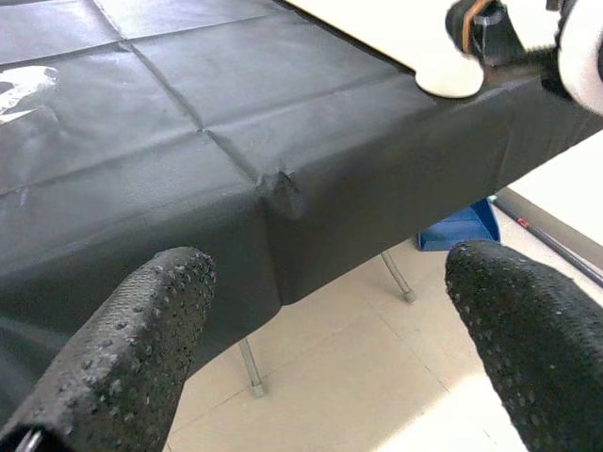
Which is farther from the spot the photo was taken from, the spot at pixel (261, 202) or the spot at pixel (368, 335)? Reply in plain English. Between the spot at pixel (261, 202) and the spot at pixel (368, 335), the object deeper in the scene is the spot at pixel (368, 335).
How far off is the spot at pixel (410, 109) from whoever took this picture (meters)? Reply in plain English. In camera coordinates, the spot at pixel (410, 109) has a depth of 0.317 m.
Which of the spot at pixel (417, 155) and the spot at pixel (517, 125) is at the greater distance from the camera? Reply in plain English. Of the pair the spot at pixel (417, 155) and the spot at pixel (517, 125), the one farther out is the spot at pixel (517, 125).
